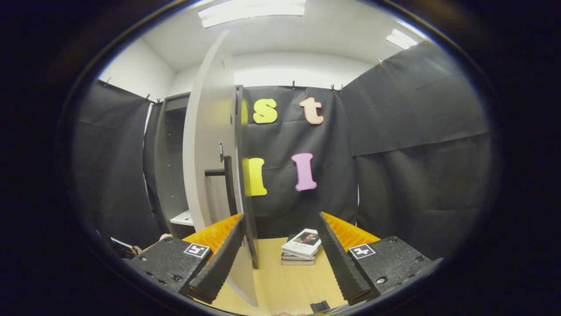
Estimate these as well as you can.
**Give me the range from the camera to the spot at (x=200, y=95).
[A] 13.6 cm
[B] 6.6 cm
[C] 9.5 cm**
A

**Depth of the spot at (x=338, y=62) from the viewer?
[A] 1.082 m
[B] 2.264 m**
A

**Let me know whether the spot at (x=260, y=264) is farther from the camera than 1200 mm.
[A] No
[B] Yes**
A

